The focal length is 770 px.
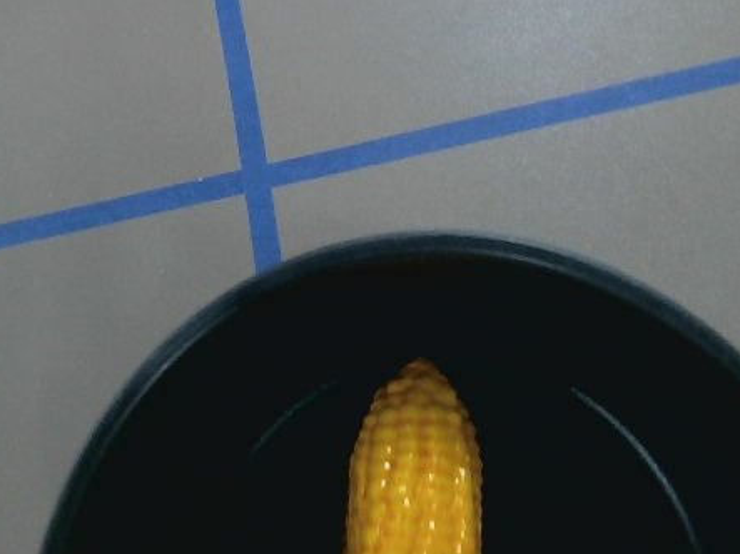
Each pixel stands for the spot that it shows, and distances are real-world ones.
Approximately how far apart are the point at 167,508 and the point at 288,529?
42 mm

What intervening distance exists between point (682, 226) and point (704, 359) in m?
0.091

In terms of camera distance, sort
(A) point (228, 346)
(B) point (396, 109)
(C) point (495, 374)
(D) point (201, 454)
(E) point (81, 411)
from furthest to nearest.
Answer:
1. (B) point (396, 109)
2. (E) point (81, 411)
3. (C) point (495, 374)
4. (D) point (201, 454)
5. (A) point (228, 346)

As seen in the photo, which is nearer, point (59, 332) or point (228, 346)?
point (228, 346)

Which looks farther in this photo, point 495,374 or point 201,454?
point 495,374

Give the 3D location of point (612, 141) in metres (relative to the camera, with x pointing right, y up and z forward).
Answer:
(0.084, 0.048, 0.273)

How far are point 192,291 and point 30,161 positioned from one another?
0.294ft

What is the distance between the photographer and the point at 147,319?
0.272m

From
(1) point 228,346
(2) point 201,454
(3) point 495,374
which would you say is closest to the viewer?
(1) point 228,346

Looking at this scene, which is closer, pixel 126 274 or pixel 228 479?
pixel 228 479

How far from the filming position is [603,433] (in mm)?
238

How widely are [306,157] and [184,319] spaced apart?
0.074 metres

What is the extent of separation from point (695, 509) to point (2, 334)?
23.6 centimetres

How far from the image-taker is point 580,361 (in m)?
0.227

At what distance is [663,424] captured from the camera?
0.727 ft

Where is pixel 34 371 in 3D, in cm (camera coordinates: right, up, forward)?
(-12.0, -3.4, 27.1)

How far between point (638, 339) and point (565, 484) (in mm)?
61

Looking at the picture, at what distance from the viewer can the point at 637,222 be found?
0.866ft

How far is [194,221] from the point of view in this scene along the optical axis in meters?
0.281

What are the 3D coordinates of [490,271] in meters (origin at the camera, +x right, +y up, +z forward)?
(0.029, 0.002, 0.191)

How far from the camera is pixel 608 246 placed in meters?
0.263

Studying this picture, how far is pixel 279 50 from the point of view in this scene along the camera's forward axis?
0.298 meters

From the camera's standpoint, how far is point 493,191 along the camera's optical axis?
0.272 meters
